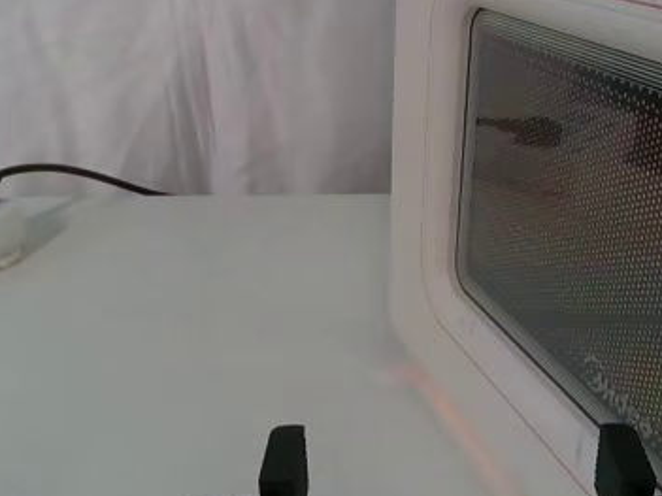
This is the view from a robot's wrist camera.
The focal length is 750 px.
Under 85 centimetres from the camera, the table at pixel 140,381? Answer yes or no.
Yes
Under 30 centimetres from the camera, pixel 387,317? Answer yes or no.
No
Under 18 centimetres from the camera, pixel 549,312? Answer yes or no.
No
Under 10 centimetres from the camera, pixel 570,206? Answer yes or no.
No
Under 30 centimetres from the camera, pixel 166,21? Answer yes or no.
No
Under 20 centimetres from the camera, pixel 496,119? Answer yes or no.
No
